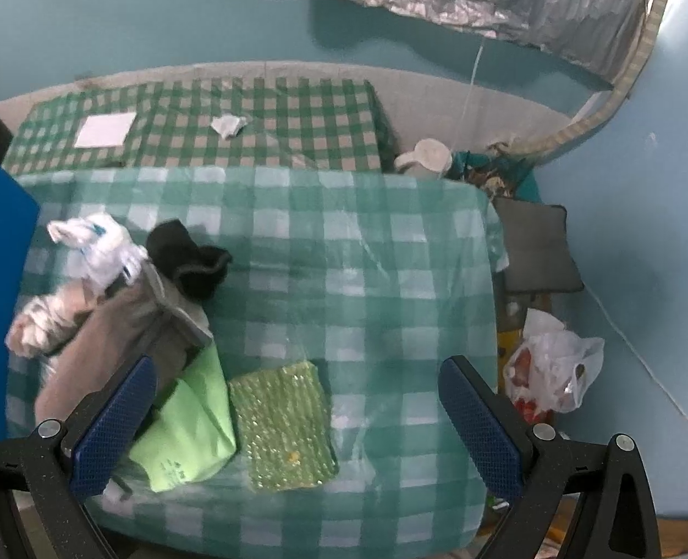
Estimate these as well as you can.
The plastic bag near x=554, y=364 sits 70.1 centimeters from the camera.
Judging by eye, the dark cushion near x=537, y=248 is 88.5 centimeters from the camera.
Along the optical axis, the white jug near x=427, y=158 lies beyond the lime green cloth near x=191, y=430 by 69.2 centimeters.
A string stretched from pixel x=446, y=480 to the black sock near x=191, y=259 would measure 30.7 centimeters.
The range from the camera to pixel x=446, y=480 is 27.1 centimeters.
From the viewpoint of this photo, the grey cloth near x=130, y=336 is 21.8 centimeters away.
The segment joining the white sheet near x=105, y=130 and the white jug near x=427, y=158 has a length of 92.0 centimeters.
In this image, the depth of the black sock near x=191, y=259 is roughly 26.1 centimeters.
